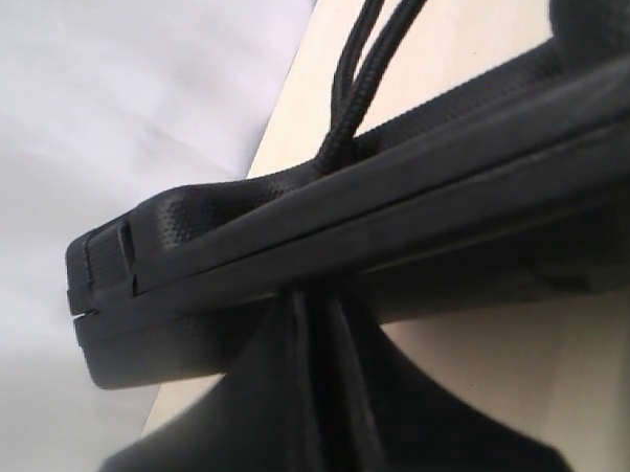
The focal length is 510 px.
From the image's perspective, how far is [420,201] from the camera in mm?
93

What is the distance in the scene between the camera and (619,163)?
7.5cm

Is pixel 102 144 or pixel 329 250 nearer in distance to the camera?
pixel 329 250

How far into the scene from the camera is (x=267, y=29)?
1.918 feet

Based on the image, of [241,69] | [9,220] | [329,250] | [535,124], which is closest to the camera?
[535,124]

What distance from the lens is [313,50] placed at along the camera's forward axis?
0.581 metres

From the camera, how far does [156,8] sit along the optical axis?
0.493 metres

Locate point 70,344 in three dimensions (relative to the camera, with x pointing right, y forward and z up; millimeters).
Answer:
(-206, 442, -92)

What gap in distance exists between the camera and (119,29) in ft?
1.543

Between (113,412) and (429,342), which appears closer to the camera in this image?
(429,342)

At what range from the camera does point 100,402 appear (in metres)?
0.459

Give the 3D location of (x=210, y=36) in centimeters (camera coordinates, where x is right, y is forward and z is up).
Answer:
(-10.9, 53.5, 20.9)

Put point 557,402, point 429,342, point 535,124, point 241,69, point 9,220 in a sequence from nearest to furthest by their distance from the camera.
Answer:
point 535,124 < point 557,402 < point 429,342 < point 9,220 < point 241,69

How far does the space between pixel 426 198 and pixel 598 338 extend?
19.8 cm

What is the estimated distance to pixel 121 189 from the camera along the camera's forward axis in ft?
1.557

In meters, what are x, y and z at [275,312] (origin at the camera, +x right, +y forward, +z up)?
(-0.008, 0.107, -0.016)

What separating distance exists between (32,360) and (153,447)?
422mm

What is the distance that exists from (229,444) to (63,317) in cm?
43.0

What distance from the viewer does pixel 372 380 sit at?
0.078 meters

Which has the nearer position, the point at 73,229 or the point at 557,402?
the point at 557,402

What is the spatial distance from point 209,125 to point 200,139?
0.020 m

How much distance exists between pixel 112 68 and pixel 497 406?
1.366ft

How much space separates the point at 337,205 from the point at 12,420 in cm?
41.9
